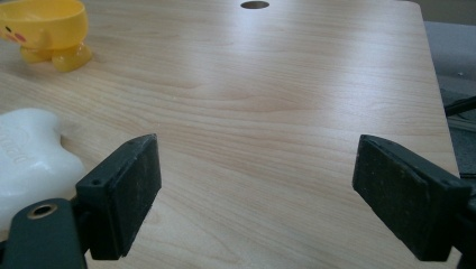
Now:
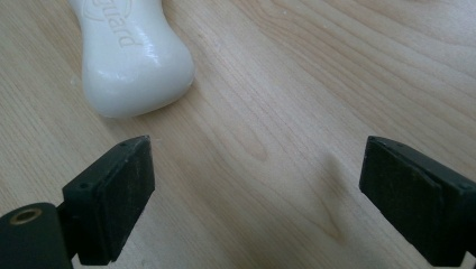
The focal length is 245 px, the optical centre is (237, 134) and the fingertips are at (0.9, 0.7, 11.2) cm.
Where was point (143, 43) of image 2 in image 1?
[36, 158]
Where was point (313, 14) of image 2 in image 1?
[178, 120]
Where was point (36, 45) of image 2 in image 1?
out of view
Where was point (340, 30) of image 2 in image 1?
[199, 124]
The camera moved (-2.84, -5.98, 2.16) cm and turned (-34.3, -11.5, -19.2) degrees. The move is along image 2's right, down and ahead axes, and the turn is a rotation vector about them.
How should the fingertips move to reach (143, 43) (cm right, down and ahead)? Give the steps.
Match in image 1: (36, 158)
Lens distortion: small
Without the rotation = (36, 158) rotated by (34.3, 11.5, 19.2) degrees = (105, -59)
Parallax in y = -59 - 43 = -102 px
Pixels from centre = -59 - 134 = -193 px
Depth = (focal length × move down - pixels from centre × move ahead) / parallax = (245 × (-5.98) - (-193) × 2.16) / (-102) = (-1465.1 - (-416.88)) / (-102) = -1048.22 / (-102) = 10.3 cm
Right of the camera = (x - centre x) × depth / focal length = (143 - 237) × 10.3 / 245 = -4.0 cm
Down from the camera = (y - centre y) × depth / focal length = (43 - 134) × 10.3 / 245 = -3.8 cm
Offset = (right, down, depth) - fingertips = (-4.0, -3.8, 10.3) - (0.9, 0.7, 11.2) = (-4.9, -4.5, -0.9) cm
Would closing now pinch that exact spot? no
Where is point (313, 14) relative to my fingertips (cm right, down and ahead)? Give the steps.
Match in image 1: (178, 120)
Lens distortion: small
Without the rotation = (178, 120) rotated by (34.3, 11.5, 19.2) degrees = (259, -65)
Parallax in y = -65 - 14 = -79 px
Pixels from centre = -65 - 134 = -199 px
Depth = (focal length × move down - pixels from centre × move ahead) / parallax = (245 × (-5.98) - (-199) × 2.16) / (-79) = (-1465.1 - (-429.84)) / (-79) = -1035.26 / (-79) = 13.1 cm
Right of the camera = (x - centre x) × depth / focal length = (313 - 237) × 13.1 / 245 = 4.1 cm
Down from the camera = (y - centre y) × depth / focal length = (14 - 134) × 13.1 / 245 = -6.4 cm
Offset = (right, down, depth) - fingertips = (4.1, -6.4, 13.1) - (0.9, 0.7, 11.2) = (3.2, -7.1, 1.9) cm
Would closing now pinch that exact spot? no
